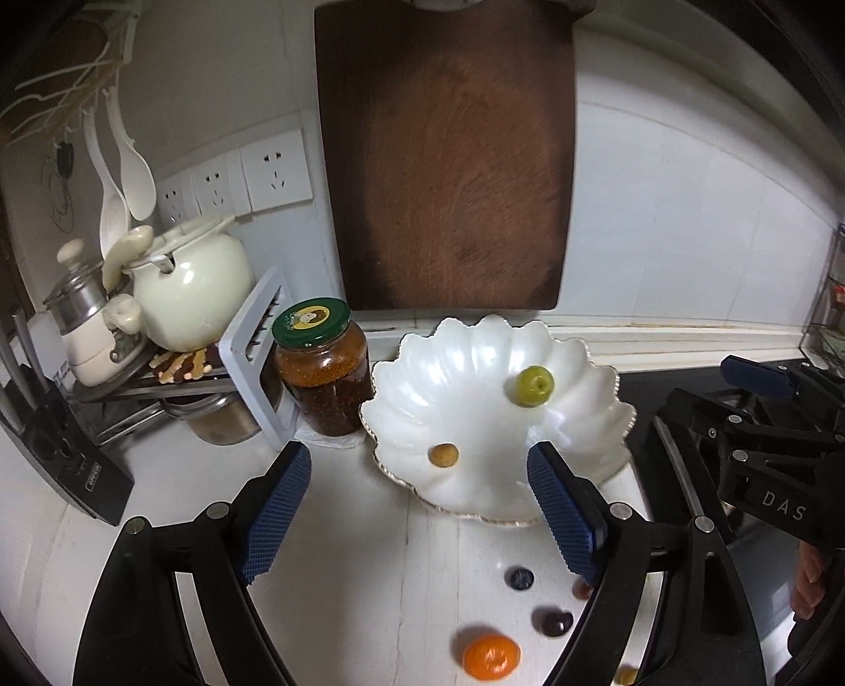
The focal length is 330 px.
Query: Which would leave more of the scene visible when the robot holds it up to its camera, the sauce jar at (321, 351) or the green fruit at (535, 382)?
Result: the green fruit
Query: Which way does the green lid at (318, 320) slide in the picture if it's pulled toward the green fruit at (535, 382), right or left?
Result: right
Query: Suppose a gap were cut just big enough for the green fruit at (535, 382) to drop through. Could the sauce jar at (321, 351) be dropped through it?
Result: no
Query: If you nudge a selection box from the green fruit at (535, 382) to the sauce jar at (321, 351) on this image using arrow keys, do you press left or right?
Result: left
